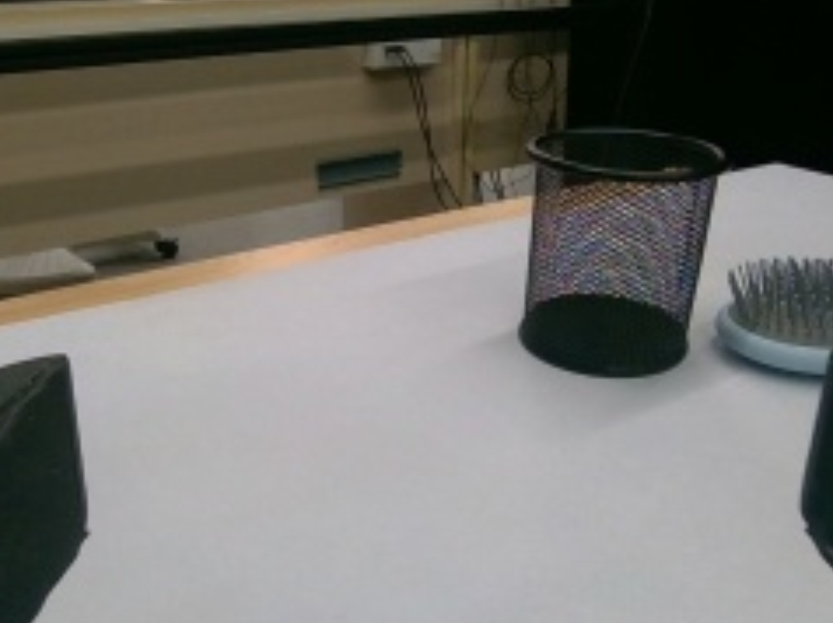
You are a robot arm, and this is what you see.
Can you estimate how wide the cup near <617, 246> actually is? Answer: That'd be about 3.0 inches.
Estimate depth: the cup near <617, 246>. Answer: Close to 12.9 inches.
